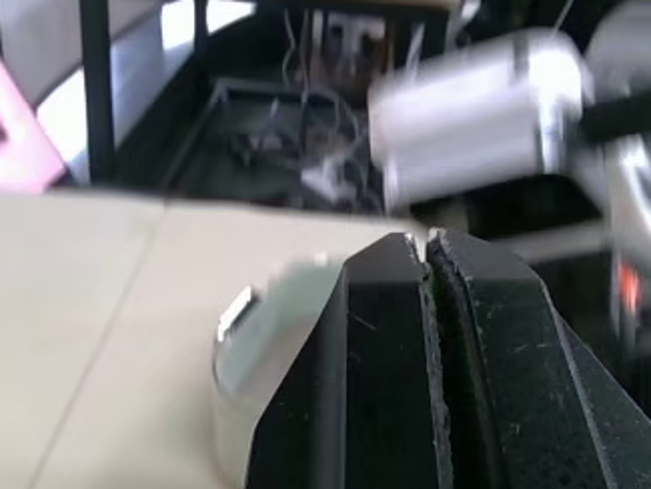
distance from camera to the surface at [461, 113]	5.9 inches
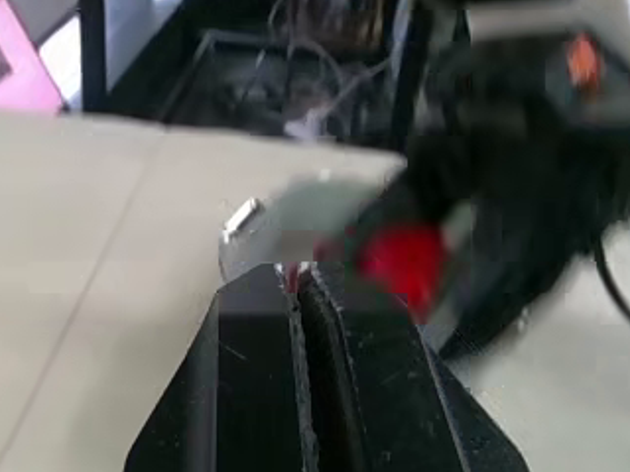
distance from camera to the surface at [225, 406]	2.6 inches
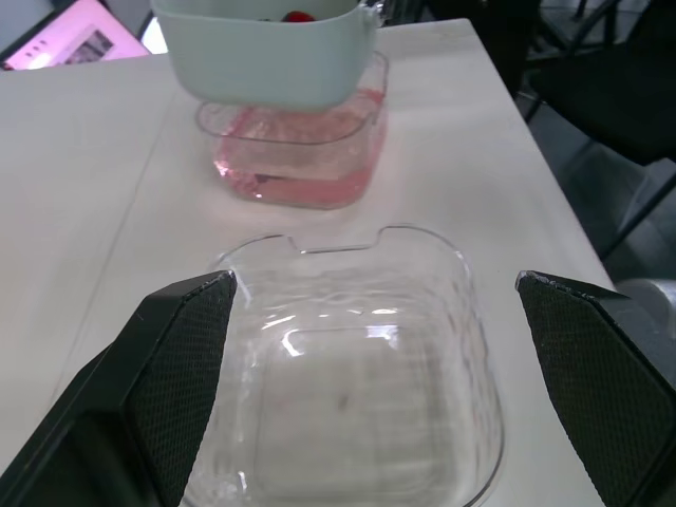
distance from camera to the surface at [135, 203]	15.5 inches
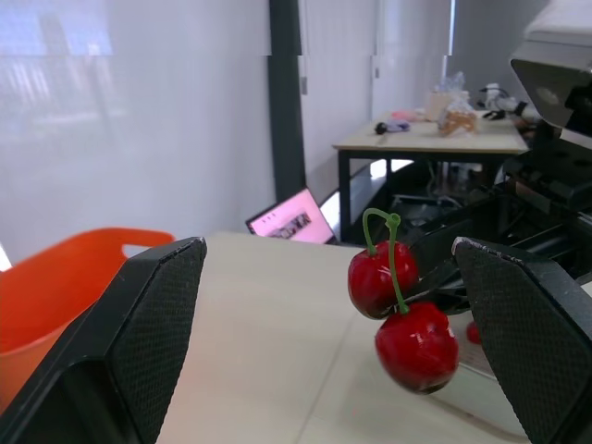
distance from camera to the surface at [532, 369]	2.8 inches
